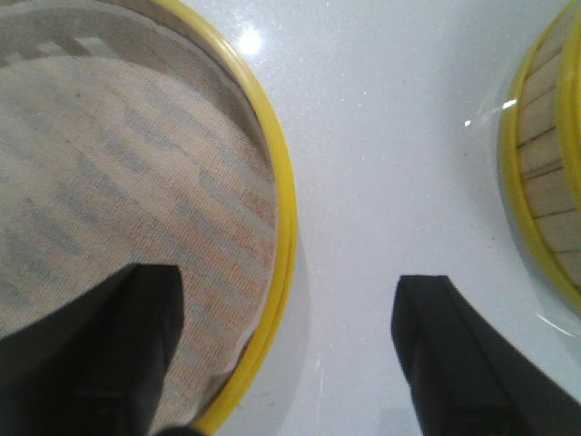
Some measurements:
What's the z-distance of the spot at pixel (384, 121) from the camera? From the viewpoint of this photo, the spot at pixel (384, 121) is 24.6 cm away.
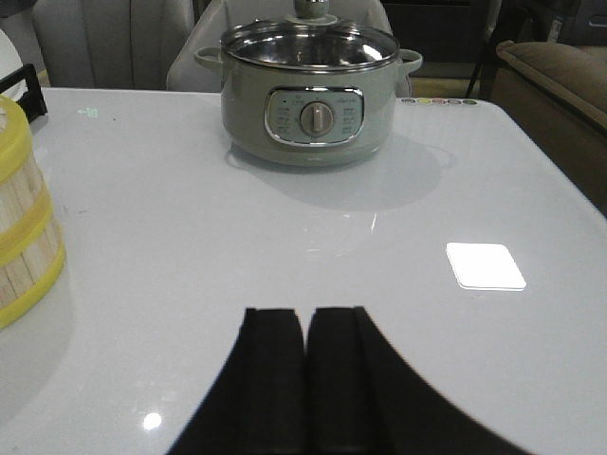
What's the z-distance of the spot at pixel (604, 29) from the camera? From the viewpoint of this photo, the spot at pixel (604, 29) is 160.0 cm away.
